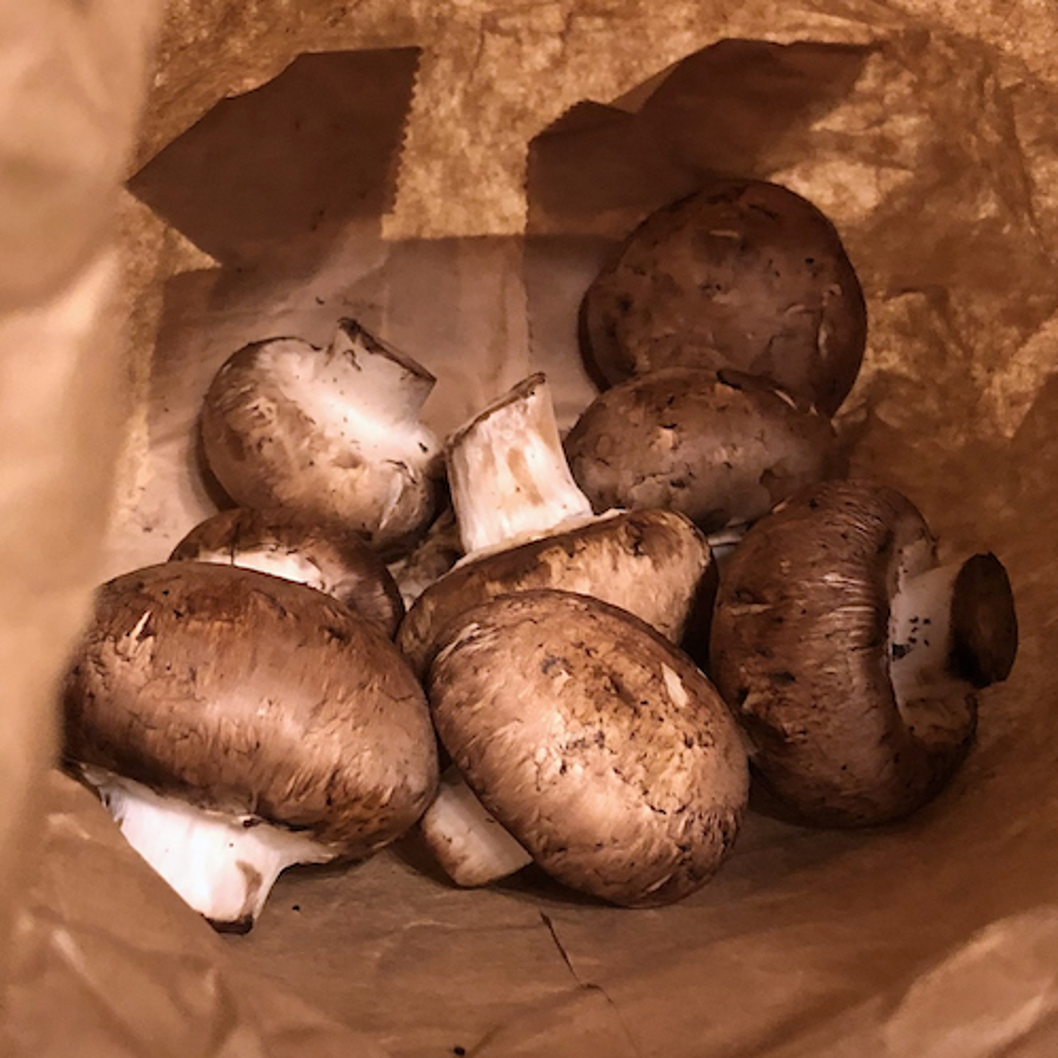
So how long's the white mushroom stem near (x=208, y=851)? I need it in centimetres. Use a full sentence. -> Tip to tip, the white mushroom stem near (x=208, y=851) measures about 3.2 centimetres.
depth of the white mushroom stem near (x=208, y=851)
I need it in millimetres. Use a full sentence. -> From the viewpoint of this photo, the white mushroom stem near (x=208, y=851) is 241 millimetres away.
